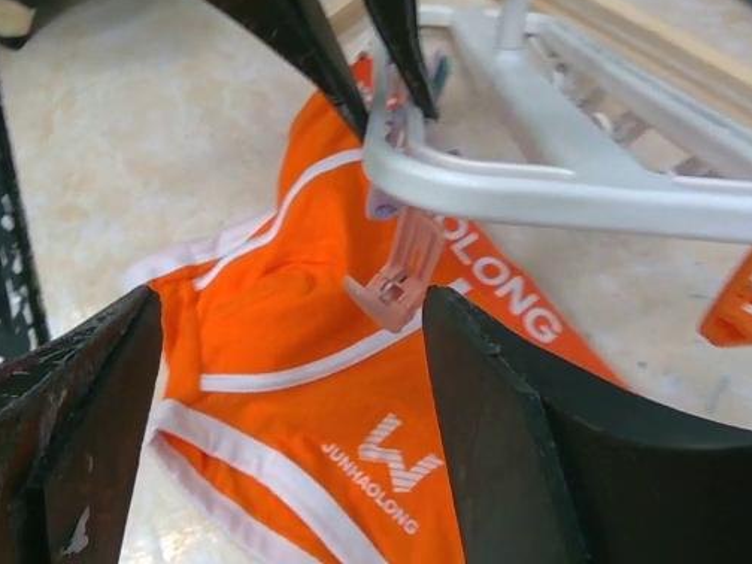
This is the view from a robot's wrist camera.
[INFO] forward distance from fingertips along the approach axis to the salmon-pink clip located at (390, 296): 0.035 metres
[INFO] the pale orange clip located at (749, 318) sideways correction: Right 0.138 metres
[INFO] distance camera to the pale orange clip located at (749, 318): 0.197 metres
